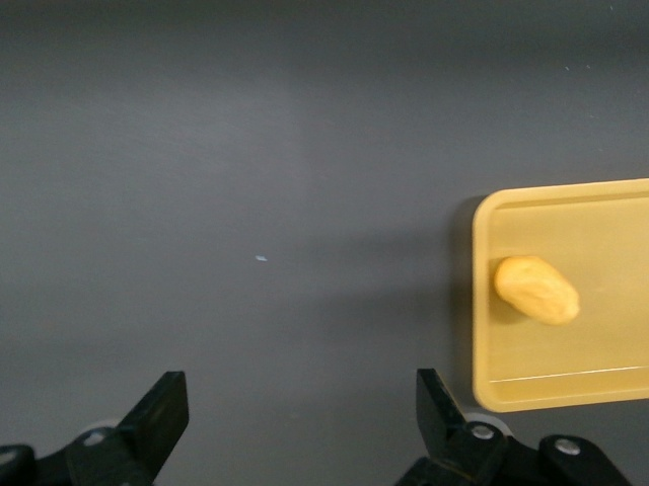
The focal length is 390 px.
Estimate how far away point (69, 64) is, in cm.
40.1
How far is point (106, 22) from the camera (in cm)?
39.6
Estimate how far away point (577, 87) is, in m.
0.428
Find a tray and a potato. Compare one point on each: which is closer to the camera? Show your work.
Tray: at (589, 228), depth ≈ 45.5 cm
Potato: at (528, 282), depth ≈ 41.2 cm
Compare the depths: 41.2 < 45.5
Answer: potato
